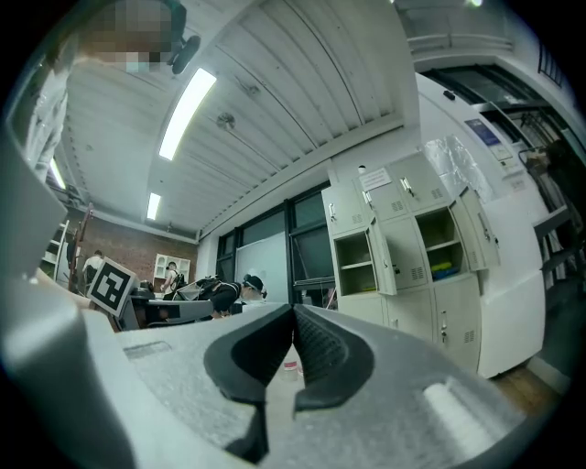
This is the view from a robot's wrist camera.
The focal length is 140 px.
**Is pixel [341, 289] out past 2 ft from the camera? Yes or no?**
yes

**Between pixel [244, 246] and pixel [204, 133], what's the distance (feet)? No need to be exact. Reply in plain English.**
8 ft

**6.2 ft — is pixel [244, 246] closer than that to the camera? Yes or no?**
no

**Pick the nearer of pixel [176, 256] and pixel [195, 206]. Reply in plain English.**
Pixel [195, 206].

**How far apart, point to point, are pixel [184, 186] and pixel [291, 225] (feet)? No need to be exact. Reply in plain English.**
My estimate is 7 ft.

**Which is closer to where the photo was taken from, pixel [291, 225] or pixel [204, 133]? Reply in plain English.**
Pixel [204, 133] is closer to the camera.

**How far is pixel [184, 186] from me, looking through this camera (feet)? No need to be exact. Reply in plain English.**
Roughly 7 ft from the viewpoint.

**How far are pixel [195, 206] and pixel [341, 289] from each other (feet)? No need to be exact. Reply in plain English.**
roughly 12 ft

